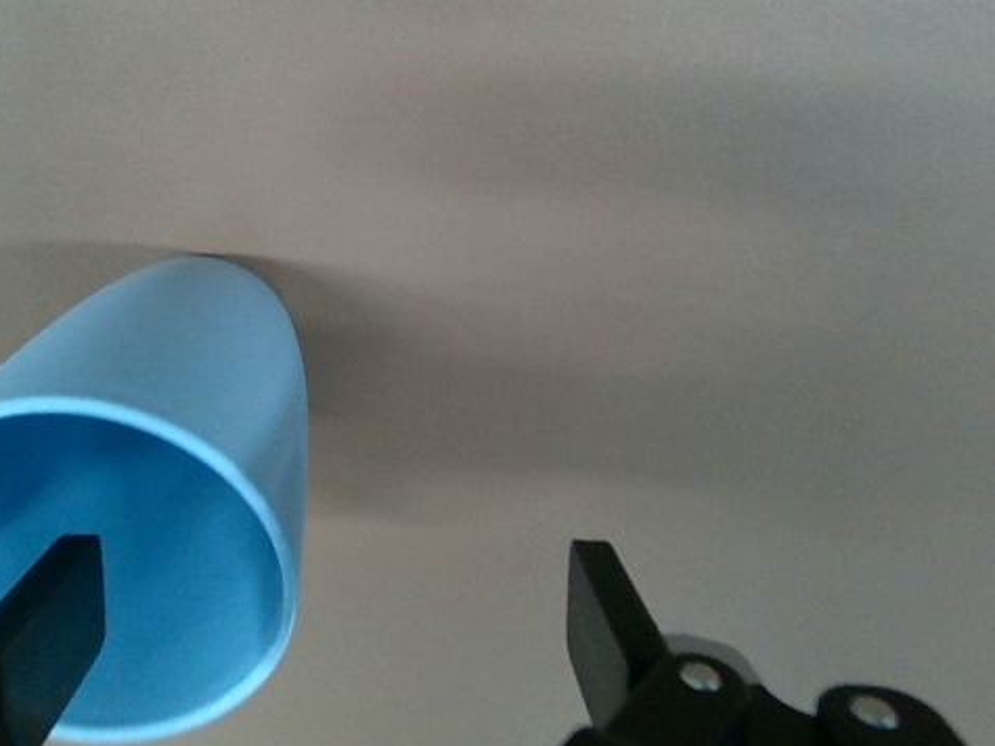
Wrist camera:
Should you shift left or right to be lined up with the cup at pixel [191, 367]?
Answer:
Left.
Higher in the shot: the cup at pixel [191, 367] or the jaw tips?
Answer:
The cup at pixel [191, 367].
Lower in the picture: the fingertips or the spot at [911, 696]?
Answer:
The spot at [911, 696].
